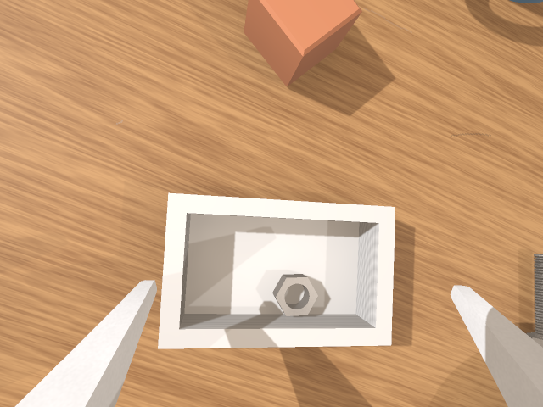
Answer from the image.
nearest to cam (the block at pixel column 298, row 31|the tray at pixel column 257, row 262): the block
true distance the tray at pixel column 257, row 262 to the block at pixel column 298, row 31: 3.7 inches
depth reading for the nut at pixel column 303, row 303: 5.5 inches
